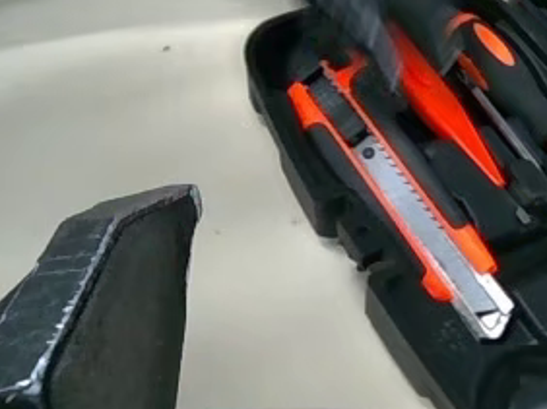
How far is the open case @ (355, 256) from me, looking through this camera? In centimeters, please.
From the lens, the open case @ (355, 256) is about 29.7 centimeters away.
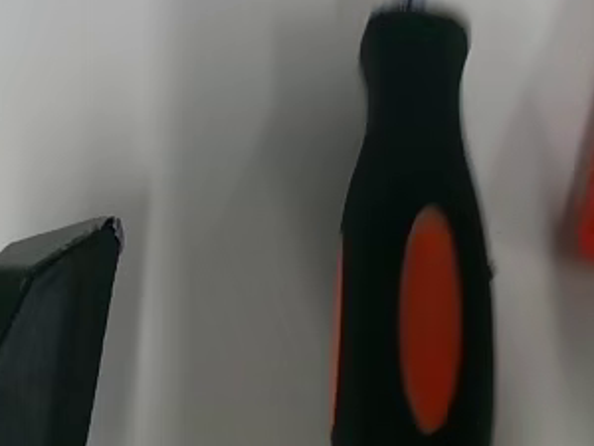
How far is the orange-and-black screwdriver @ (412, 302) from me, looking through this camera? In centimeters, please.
From the lens, the orange-and-black screwdriver @ (412, 302) is about 11.0 centimeters away.
